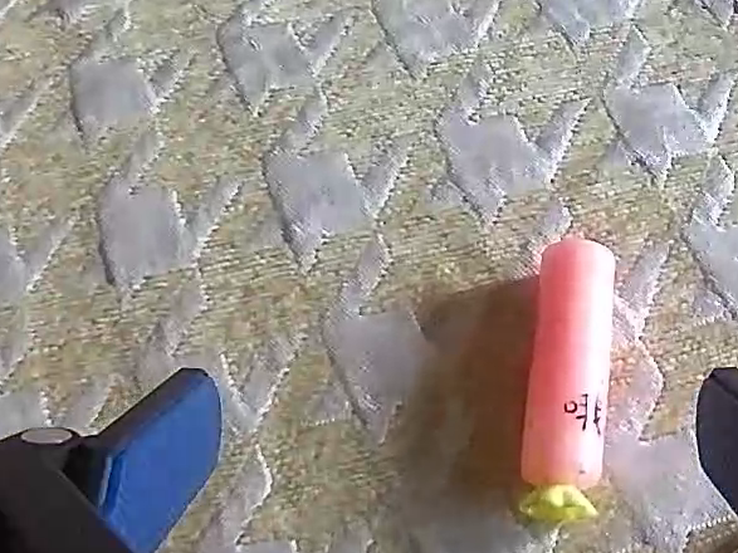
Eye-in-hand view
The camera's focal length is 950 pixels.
Is it the pink tube or the woven cloth at 229,33 that's closer to the camera? The pink tube
Quick check: width of the pink tube? Roughly 1.6 cm
